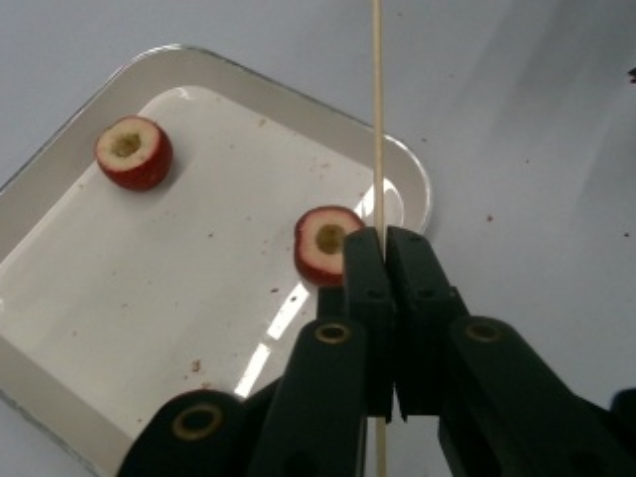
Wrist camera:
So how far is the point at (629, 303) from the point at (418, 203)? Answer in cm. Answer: 8.7 centimetres
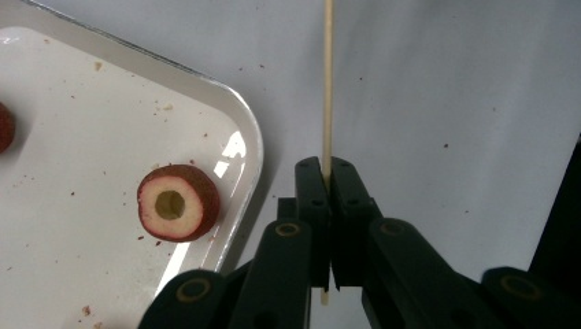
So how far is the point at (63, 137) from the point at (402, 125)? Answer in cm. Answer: 15.0 centimetres
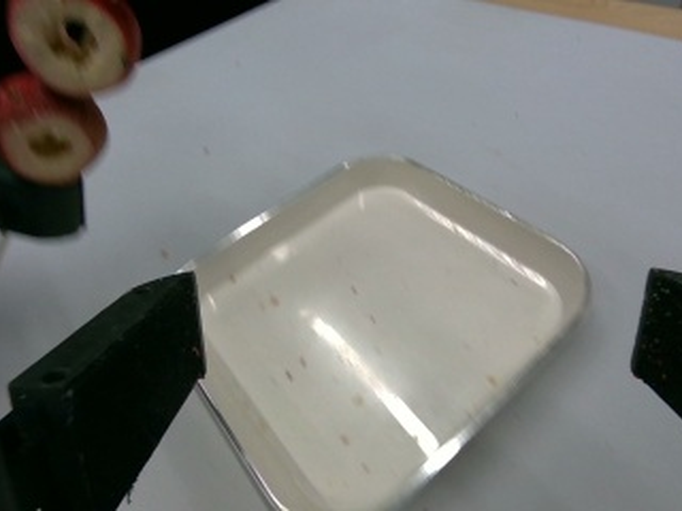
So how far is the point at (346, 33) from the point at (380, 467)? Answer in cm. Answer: 39.3 centimetres
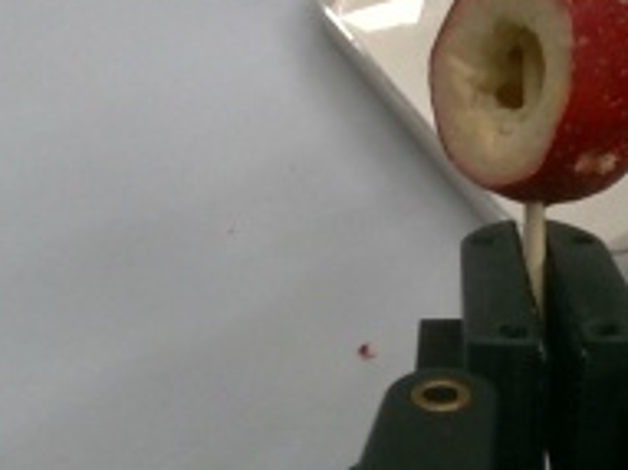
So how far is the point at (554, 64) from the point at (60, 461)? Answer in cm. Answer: 13.1 centimetres
